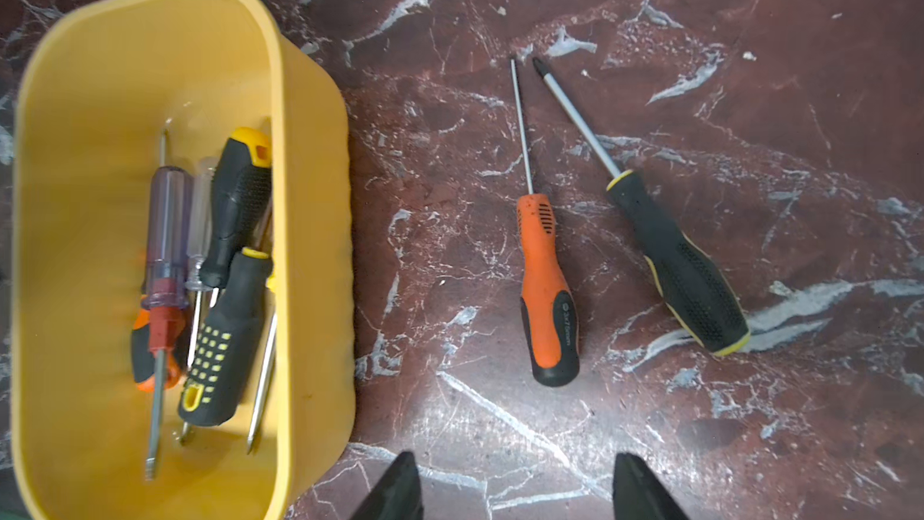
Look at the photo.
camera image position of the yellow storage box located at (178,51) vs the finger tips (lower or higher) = higher
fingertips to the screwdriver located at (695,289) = 10.8 centimetres
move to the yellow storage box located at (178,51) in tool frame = left: 18.9 centimetres; up: 8.1 centimetres; forward: 18.0 centimetres
